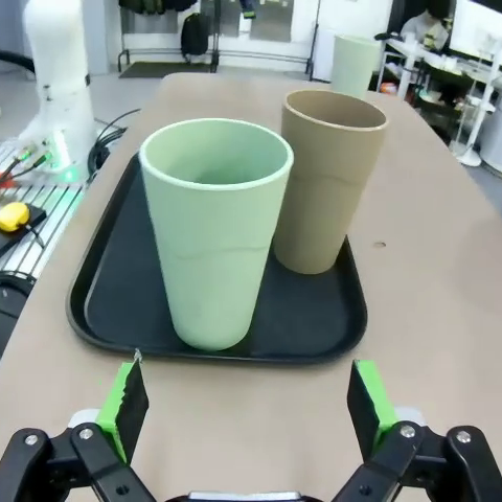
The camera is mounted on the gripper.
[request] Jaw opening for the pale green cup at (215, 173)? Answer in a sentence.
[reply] In reality, the pale green cup at (215, 173) is 7.4 centimeters wide.
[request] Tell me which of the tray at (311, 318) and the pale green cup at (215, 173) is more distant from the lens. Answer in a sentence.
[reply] Of the two, the tray at (311, 318) and the pale green cup at (215, 173), the farther is the tray.
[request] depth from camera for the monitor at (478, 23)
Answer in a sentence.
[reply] In camera coordinates, the monitor at (478, 23) has a depth of 194.3 centimeters.
